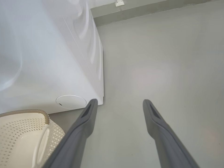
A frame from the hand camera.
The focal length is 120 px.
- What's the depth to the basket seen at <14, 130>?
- 0.449 meters
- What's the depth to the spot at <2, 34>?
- 0.237 meters
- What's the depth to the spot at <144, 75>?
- 0.499 meters
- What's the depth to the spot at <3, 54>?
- 0.276 meters
